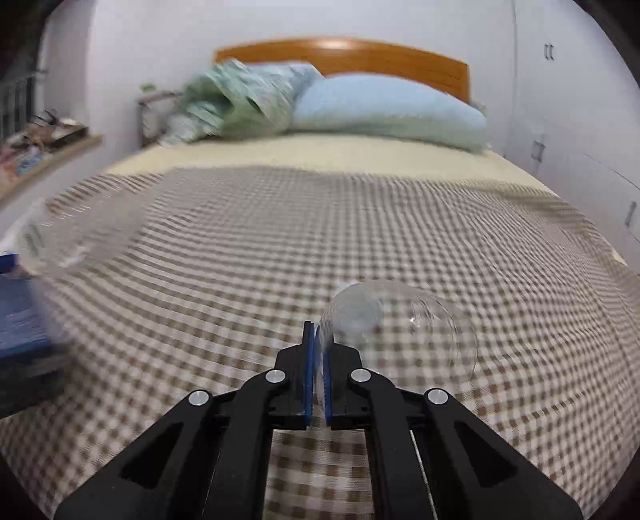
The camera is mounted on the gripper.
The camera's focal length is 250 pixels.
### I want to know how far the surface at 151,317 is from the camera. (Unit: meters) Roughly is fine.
0.15 meters

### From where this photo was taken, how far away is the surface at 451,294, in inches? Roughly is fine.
7 inches

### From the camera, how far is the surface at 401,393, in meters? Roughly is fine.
0.07 meters

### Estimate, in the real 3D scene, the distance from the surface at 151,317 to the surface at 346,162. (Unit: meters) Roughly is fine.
0.47 meters

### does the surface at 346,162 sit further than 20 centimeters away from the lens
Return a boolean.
true

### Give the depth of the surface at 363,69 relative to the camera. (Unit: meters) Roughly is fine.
1.16 meters

